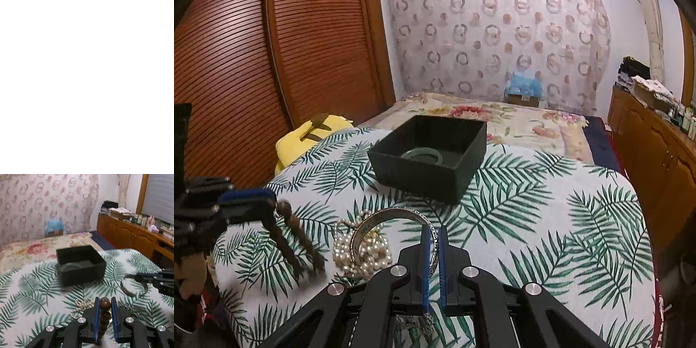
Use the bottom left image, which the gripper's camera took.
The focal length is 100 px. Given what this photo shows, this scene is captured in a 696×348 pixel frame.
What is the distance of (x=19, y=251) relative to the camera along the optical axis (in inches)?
40.90

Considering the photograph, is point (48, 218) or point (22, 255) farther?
point (48, 218)

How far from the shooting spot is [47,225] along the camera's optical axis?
1918mm

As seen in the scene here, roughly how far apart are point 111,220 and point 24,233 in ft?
5.647

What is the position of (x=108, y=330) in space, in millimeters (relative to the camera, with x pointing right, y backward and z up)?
(40, -175, -142)

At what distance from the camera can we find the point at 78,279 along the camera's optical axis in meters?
0.275

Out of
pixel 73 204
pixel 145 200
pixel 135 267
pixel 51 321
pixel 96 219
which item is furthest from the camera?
pixel 96 219

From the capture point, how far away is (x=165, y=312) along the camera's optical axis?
195mm

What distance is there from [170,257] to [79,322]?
4.388 ft

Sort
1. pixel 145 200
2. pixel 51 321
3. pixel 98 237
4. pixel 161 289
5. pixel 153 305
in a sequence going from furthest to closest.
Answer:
pixel 145 200, pixel 98 237, pixel 153 305, pixel 51 321, pixel 161 289

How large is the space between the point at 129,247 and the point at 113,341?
161.4cm

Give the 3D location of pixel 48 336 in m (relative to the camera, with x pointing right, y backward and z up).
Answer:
(-0.031, -0.056, -0.051)

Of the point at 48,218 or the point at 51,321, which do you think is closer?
the point at 51,321

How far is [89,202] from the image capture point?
1973 mm

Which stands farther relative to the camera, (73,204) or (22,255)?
(73,204)

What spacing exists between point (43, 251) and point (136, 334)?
113.2 centimetres

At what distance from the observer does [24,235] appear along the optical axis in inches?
69.52

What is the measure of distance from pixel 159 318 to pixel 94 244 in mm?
1130

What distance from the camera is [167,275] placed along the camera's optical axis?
0.171 metres

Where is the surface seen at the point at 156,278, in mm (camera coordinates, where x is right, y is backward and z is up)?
(130, -161, -30)

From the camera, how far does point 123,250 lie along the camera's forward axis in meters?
0.486

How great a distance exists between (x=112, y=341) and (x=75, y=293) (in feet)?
0.493

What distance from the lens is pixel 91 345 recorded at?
0.147m
